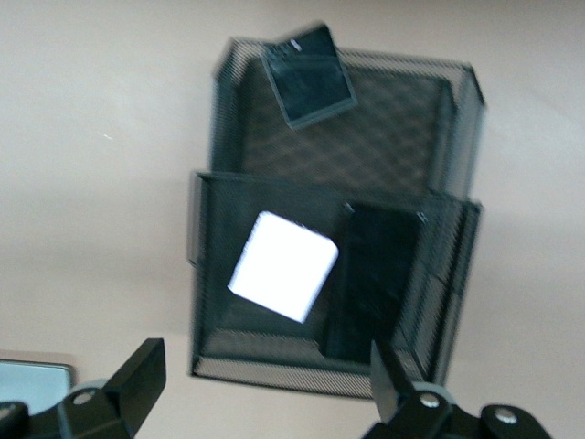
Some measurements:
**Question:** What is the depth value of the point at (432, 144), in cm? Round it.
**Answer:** 43cm

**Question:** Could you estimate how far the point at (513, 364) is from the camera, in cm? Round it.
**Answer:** 49cm

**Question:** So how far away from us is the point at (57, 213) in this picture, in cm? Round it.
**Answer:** 48cm

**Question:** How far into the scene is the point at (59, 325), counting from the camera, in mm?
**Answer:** 508mm

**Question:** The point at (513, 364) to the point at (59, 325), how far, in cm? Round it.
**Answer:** 65cm

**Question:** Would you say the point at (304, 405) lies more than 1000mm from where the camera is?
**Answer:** no

